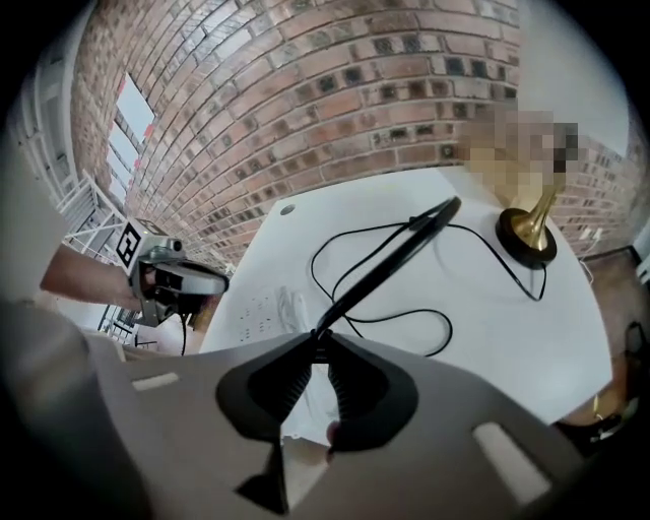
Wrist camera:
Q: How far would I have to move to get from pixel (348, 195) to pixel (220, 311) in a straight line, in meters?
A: approx 0.452 meters
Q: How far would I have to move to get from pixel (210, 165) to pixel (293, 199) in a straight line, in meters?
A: approx 0.372 meters
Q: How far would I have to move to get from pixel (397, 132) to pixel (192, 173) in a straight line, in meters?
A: approx 0.792 meters
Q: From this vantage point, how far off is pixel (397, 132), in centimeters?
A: Depth: 32.3 centimeters.
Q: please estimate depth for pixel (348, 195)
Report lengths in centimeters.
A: Pixel (348, 195) sits about 41.6 centimeters away.
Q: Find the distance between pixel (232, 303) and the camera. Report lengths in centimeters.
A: The camera is 31.9 centimeters from pixel (232, 303).
